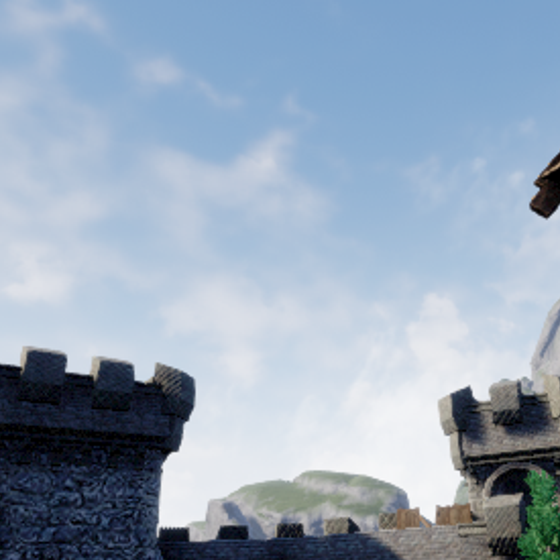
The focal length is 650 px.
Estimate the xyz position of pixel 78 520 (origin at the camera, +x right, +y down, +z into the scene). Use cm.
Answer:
(-714, 893, 2480)

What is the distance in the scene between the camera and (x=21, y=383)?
980 inches

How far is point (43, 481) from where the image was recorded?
977 inches

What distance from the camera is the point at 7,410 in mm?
24760

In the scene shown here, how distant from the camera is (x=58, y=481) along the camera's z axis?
985 inches

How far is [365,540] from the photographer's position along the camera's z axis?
26.6m

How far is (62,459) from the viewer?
25.4 meters

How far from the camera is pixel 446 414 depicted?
30.8m

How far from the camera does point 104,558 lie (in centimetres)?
2465

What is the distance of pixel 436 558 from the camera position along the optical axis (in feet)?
81.1

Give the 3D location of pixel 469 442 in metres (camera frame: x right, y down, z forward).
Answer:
(9.22, 7.95, 29.85)

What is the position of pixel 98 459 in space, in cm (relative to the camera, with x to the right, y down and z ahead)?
(-668, 700, 2596)
